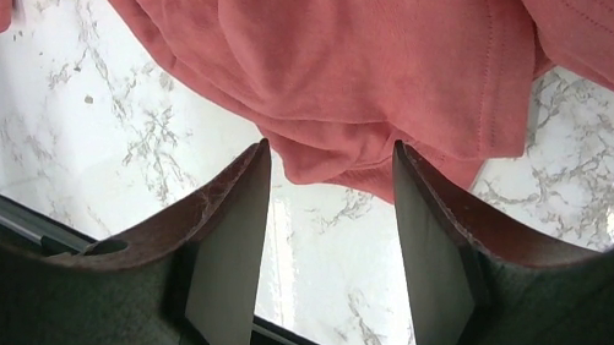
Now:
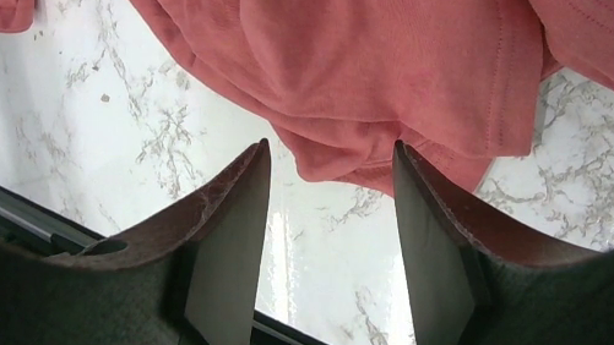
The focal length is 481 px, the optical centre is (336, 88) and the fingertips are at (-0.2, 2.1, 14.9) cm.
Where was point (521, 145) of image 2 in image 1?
[514, 146]
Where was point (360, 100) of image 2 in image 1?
[347, 102]
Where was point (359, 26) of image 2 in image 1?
[344, 25]
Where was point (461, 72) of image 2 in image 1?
[450, 73]
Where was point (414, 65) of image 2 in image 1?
[402, 65]
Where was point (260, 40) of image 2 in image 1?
[240, 42]
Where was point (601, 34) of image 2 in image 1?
[595, 32]
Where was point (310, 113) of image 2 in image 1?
[296, 115]
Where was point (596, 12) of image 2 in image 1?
[590, 9]
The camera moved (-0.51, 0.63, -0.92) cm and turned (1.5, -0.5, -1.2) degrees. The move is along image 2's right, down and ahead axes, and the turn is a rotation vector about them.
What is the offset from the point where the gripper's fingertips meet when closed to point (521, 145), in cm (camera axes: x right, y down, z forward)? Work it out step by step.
Same point in image 1: (514, 146)
Lens distortion: small
Without the rotation = (514, 146) rotated by (-1.5, 0.5, 1.2) degrees = (518, 163)
Disparity in y = 163 − 145 = 18 px
Pixels from centre = 163 − 88 = 75 px
Depth = (focal length × move down − pixels from centre × move ahead) / disparity = (481 × 0.63 − 75 × (-0.92)) / 18 = (303.03 − (-69)) / 18 = 372.03 / 18 = 20.7 cm
Right of the camera = (x − centre x) × depth / focal length = (521 − 336) × 20.7 / 481 = 8.0 cm
Down from the camera = (y − centre y) × depth / focal length = (145 − 88) × 20.7 / 481 = 2.5 cm
Offset = (right, down, depth) − fingertips = (8.0, 2.5, 20.7) − (-0.2, 2.1, 14.9) = (8.2, 0.4, 5.8) cm
Between the fingers? no
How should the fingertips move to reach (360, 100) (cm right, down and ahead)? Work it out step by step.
Same point in image 1: (347, 102)
Lens distortion: small, but the point shifts too little to triangulate reliably
Depth ≈ 23.8 cm
Right of the camera = (x − centre x) × depth / focal length = (360 − 336) × 23.8 / 481 = 1.2 cm
Down from the camera = (y − centre y) × depth / focal length = (100 − 88) × 23.8 / 481 = 0.6 cm
Offset = (right, down, depth) − fingertips = (1.2, 0.6, 23.8) − (-0.2, 2.1, 14.9) = (1.4, -1.5, 8.9) cm
Between the fingers? no
